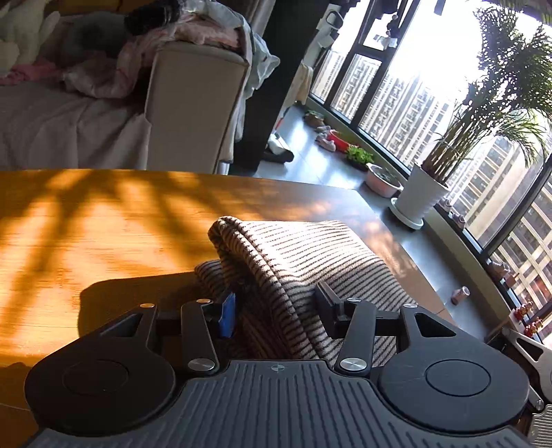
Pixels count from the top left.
distance camera to the sofa @ (193, 103) = 1.9 feet
depth at the white pot @ (417, 192) = 5.2 feet
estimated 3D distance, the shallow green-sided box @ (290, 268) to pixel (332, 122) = Not in view
wooden table position in the image = (86, 227)
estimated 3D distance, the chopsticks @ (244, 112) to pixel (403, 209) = Not in frame
